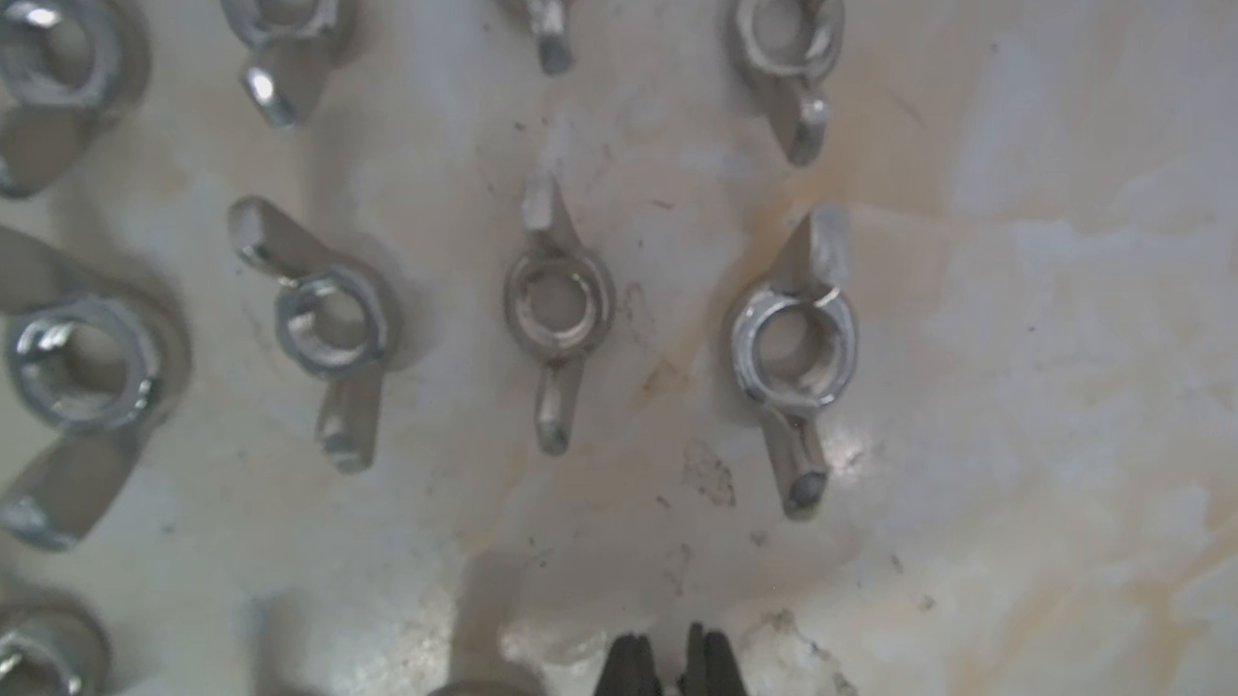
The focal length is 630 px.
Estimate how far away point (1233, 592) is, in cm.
10.8
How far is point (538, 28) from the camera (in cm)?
7.7
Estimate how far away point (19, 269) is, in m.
0.076
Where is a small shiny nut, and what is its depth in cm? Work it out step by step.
Pixel: (325, 357)
Endpoints: (281, 344), (382, 299)
Span in pixels = √((382 − 281)² + (344 − 299)²) = 111 px
Actual span ≈ 1.5 cm
Distance = focal length × actual span ÷ span in pixels = 630 × 1.5 ÷ 111 = 8.5 cm
